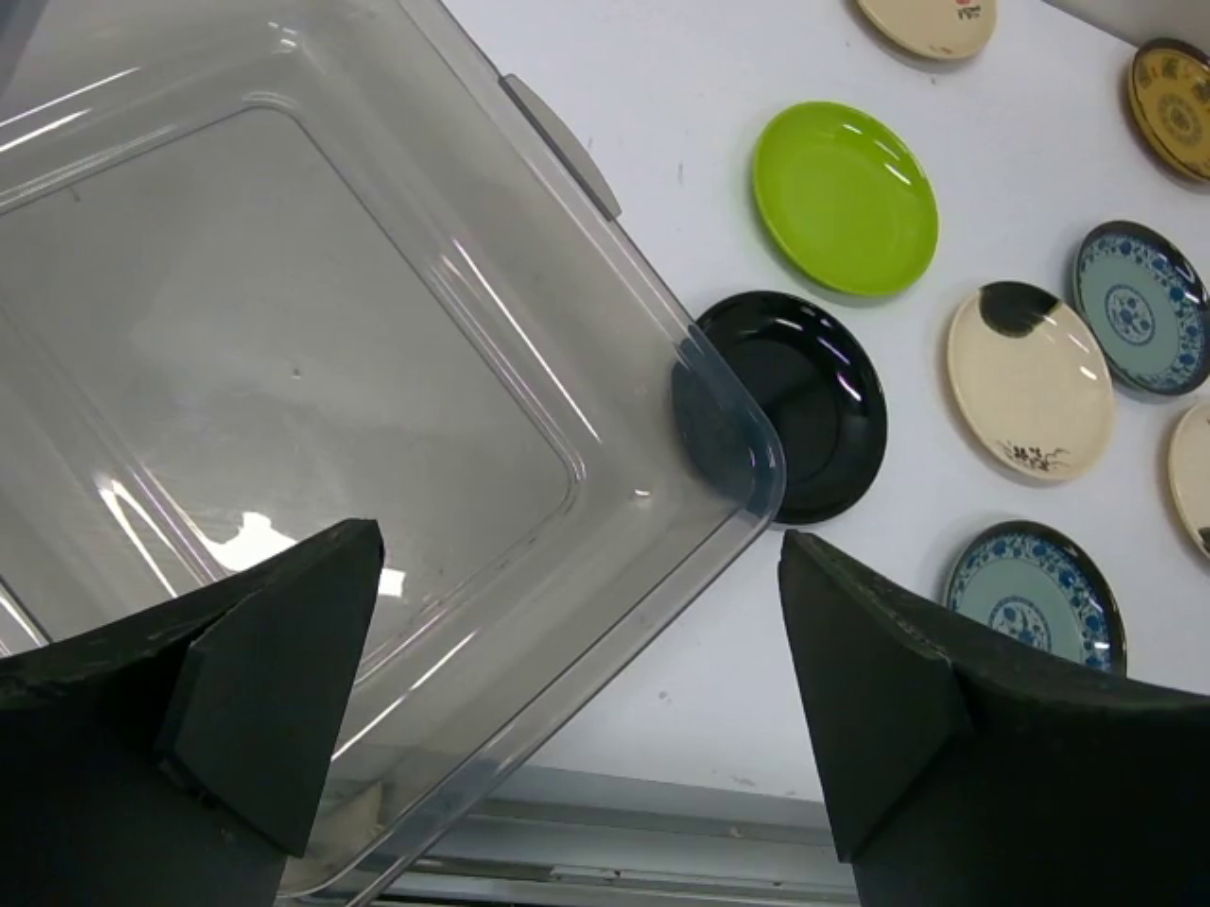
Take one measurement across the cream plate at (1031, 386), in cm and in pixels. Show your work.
Physical span ≈ 15.4 cm
Edges: (983, 287), (1077, 475)
Span in pixels = √((1077 - 983)² + (475 - 287)²) = 210 px
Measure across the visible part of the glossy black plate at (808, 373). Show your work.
Physical span ≈ 14.6 cm
Edges: (764, 292), (851, 506)
Span in pixels = √((851 - 764)² + (506 - 292)²) = 231 px
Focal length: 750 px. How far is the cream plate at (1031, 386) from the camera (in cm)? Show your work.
Depth = focal length · physical span / span in pixels = 750 · 15.4 / 210 = 55.0 cm
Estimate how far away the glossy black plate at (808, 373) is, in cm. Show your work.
Depth = focal length · physical span / span in pixels = 750 · 14.6 / 231 = 47.4 cm
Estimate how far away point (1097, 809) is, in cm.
5.5
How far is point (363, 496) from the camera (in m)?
0.385
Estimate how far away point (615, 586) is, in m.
0.416
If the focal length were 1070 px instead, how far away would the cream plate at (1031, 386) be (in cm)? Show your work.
Depth = focal length · physical span / span in pixels = 1070 · 15.4 / 210 = 78.5 cm
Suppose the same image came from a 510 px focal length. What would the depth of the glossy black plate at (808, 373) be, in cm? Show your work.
Depth = focal length · physical span / span in pixels = 510 · 14.6 / 231 = 32.2 cm
